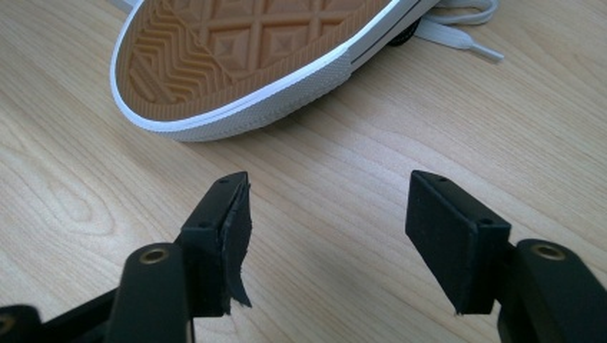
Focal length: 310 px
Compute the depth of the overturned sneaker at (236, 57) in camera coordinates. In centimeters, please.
12.6
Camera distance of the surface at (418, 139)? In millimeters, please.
168
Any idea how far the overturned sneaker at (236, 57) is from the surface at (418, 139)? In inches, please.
4.0
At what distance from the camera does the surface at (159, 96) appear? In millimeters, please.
135
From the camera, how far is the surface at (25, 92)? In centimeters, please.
17.2
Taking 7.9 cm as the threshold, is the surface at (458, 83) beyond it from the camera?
yes
